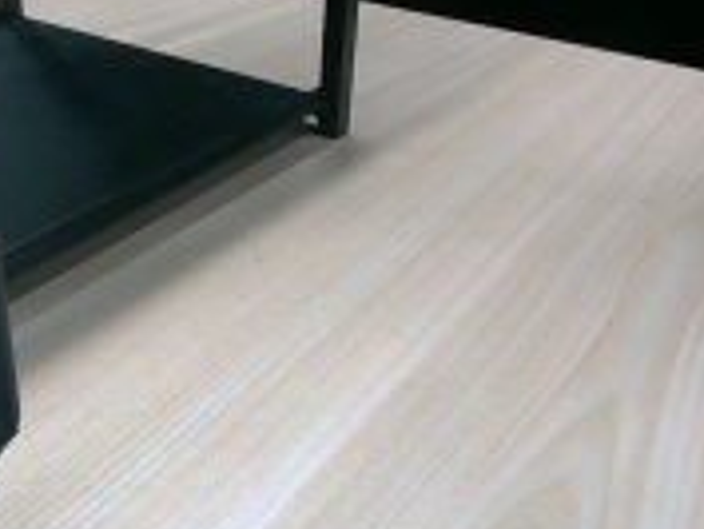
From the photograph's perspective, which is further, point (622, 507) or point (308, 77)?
point (308, 77)

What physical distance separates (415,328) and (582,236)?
86 millimetres

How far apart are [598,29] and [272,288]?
2.843 feet

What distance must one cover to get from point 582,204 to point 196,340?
0.160 meters

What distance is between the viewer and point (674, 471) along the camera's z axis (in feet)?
0.666

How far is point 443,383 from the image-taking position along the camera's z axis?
226mm

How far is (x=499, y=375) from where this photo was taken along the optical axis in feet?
0.752

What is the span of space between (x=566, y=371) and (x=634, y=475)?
3.9cm

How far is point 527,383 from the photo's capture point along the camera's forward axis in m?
0.228

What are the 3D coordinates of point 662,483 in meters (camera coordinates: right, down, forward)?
(0.070, 0.049, 0.199)

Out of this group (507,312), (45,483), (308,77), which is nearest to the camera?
(45,483)

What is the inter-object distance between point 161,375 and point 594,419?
0.109 meters

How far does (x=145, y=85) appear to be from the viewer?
14.22 inches

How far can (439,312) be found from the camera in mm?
255

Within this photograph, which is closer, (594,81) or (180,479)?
(180,479)

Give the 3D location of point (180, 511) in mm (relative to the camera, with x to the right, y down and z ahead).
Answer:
(-36, 51, 184)

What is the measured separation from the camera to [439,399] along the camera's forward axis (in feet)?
0.723

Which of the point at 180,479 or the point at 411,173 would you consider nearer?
the point at 180,479

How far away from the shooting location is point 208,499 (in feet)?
0.614

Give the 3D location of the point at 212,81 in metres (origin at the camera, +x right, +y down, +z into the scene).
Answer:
(-0.061, -0.080, 0.371)

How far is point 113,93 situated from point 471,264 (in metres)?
0.171

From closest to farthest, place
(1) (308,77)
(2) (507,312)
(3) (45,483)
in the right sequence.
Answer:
1. (3) (45,483)
2. (2) (507,312)
3. (1) (308,77)

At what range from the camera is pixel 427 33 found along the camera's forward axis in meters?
0.513
